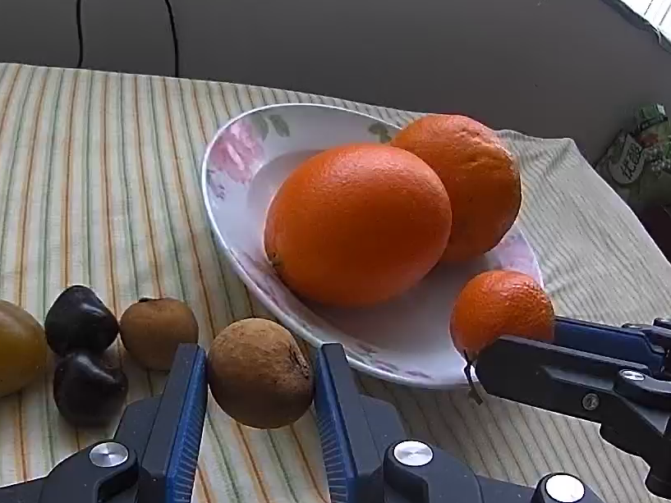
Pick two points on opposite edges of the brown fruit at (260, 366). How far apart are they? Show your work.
Physical size ≈ 2.7 cm
Opposite edges: (258, 317), (263, 429)
Apparent size = √((263 − 258)² + (429 − 317)²) = 112 px
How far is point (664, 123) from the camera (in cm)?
67.9
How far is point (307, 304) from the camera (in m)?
0.196
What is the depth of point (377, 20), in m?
0.516
